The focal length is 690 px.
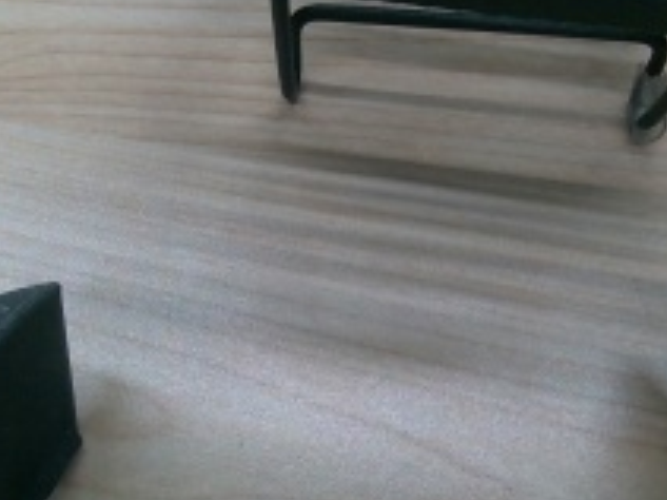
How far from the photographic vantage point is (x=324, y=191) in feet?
0.386

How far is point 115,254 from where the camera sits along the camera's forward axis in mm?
112

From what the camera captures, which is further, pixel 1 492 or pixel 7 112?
pixel 7 112

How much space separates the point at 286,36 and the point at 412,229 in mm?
37

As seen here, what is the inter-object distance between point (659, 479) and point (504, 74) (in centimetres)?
7.5

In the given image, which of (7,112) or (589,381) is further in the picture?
(7,112)

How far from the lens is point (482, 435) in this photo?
0.098 m

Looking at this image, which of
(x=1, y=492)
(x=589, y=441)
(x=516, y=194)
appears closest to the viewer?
(x=1, y=492)

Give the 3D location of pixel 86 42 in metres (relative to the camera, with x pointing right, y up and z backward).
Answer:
(-0.048, 0.040, -0.134)

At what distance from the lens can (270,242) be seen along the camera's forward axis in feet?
0.370

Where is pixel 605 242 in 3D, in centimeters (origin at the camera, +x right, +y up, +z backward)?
(4.5, 0.1, -11.3)

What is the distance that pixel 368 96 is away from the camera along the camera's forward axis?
0.128m

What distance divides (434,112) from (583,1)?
3.6 centimetres

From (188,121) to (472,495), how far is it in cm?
7.9

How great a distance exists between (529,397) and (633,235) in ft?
0.113

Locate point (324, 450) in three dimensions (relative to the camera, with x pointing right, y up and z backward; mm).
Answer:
(-1, -28, -96)

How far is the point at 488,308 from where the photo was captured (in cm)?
10.7

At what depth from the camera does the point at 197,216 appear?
115mm

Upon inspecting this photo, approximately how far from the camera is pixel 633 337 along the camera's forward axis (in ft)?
0.345

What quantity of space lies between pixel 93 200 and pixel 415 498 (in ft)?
0.233

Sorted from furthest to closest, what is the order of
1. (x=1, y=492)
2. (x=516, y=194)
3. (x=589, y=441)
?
1. (x=516, y=194)
2. (x=589, y=441)
3. (x=1, y=492)

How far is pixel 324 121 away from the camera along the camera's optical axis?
0.125m
